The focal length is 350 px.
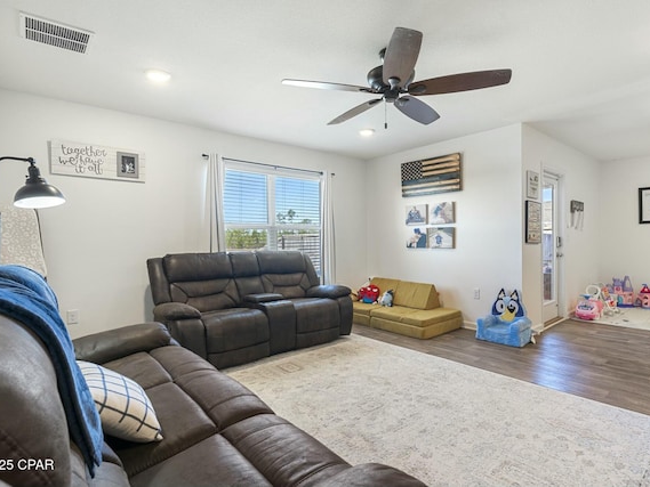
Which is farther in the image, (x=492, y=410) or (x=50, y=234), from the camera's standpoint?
(x=50, y=234)

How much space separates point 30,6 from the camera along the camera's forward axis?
203 centimetres

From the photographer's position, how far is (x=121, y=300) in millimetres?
3696

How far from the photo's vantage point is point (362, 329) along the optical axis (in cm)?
469

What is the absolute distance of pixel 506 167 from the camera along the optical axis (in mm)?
4105

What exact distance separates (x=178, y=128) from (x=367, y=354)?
3.28m

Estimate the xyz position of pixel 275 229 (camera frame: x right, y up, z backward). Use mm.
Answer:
(-680, 190, -4891)

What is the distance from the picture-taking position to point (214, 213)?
4.21m

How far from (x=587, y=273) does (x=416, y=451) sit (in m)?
5.49

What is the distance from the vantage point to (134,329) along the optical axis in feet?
7.64

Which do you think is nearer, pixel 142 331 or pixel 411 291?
pixel 142 331

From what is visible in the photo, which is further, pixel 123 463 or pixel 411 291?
pixel 411 291

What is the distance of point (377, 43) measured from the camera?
236 cm

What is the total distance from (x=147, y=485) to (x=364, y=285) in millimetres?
4974

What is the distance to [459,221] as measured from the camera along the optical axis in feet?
15.2

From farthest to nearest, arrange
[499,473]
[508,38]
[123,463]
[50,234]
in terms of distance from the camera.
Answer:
[50,234], [508,38], [499,473], [123,463]

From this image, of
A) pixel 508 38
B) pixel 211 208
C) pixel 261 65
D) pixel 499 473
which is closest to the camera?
pixel 499 473

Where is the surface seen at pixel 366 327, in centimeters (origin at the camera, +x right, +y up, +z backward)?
(57, -116, -476)

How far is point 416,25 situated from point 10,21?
246 cm

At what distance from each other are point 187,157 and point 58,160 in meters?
1.20

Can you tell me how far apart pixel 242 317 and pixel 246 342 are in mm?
240

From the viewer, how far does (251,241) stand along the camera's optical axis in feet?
15.3

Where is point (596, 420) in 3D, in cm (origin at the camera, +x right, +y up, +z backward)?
(175, -114, -218)
